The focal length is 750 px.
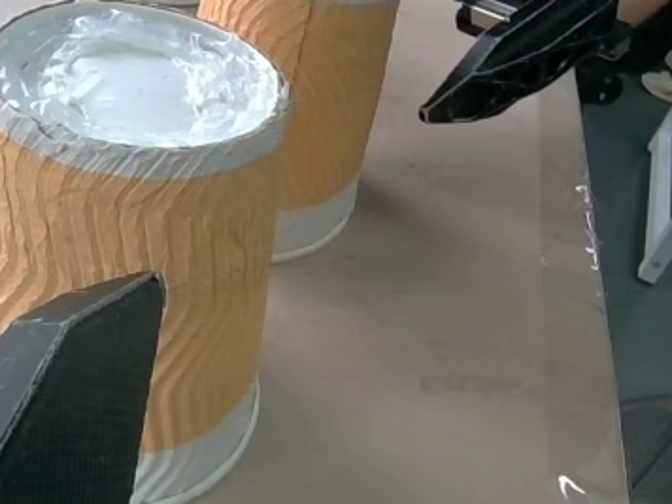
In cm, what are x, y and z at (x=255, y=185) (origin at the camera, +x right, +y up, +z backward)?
(-1.5, 1.3, -14.2)

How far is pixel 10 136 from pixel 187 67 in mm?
39

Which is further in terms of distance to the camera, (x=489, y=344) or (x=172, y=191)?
(x=489, y=344)

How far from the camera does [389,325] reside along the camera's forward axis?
0.740 feet

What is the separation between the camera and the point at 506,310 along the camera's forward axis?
243 millimetres

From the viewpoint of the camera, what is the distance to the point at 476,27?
0.299 meters

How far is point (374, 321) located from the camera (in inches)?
8.88

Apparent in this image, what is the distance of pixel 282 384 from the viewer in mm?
198

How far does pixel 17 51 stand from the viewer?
0.135 meters

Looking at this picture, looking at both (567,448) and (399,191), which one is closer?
(567,448)

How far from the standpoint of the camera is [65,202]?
125 millimetres

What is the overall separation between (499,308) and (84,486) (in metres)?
0.187

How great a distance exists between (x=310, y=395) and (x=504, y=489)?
0.056 m

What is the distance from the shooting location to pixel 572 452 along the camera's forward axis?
202 mm

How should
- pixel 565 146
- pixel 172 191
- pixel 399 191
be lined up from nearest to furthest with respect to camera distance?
pixel 172 191
pixel 399 191
pixel 565 146

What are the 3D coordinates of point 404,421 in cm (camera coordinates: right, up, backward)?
(1.9, -4.5, -19.8)

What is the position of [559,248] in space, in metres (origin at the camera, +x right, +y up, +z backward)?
(0.084, 0.001, -0.276)

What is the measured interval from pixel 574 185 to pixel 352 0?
0.495ft

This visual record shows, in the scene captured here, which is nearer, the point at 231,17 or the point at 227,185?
the point at 227,185

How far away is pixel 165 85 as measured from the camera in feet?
0.456

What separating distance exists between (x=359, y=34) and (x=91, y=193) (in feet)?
0.360

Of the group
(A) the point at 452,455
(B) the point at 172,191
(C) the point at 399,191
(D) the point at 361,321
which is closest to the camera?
(B) the point at 172,191

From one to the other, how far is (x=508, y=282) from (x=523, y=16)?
8.8 cm
